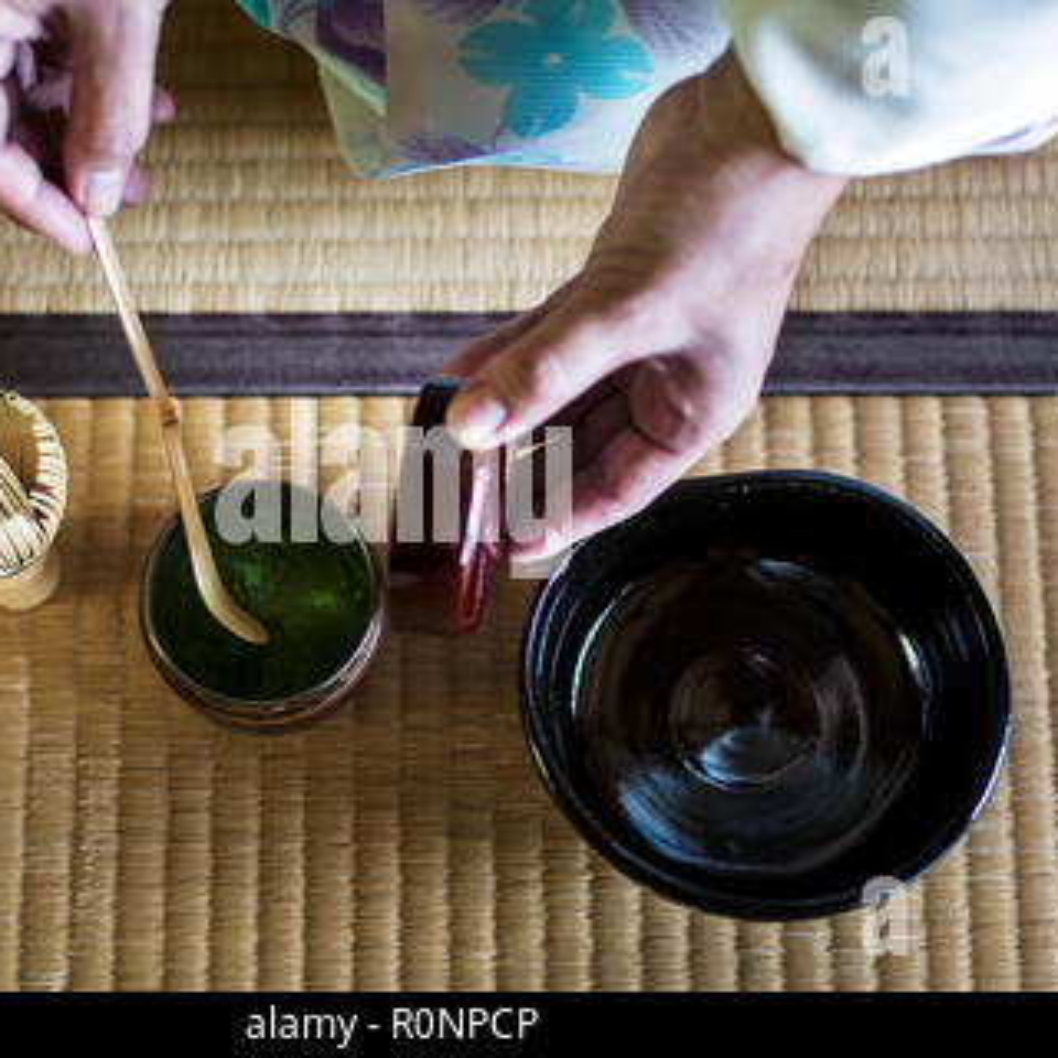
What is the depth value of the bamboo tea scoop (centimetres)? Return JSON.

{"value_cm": 54.1}

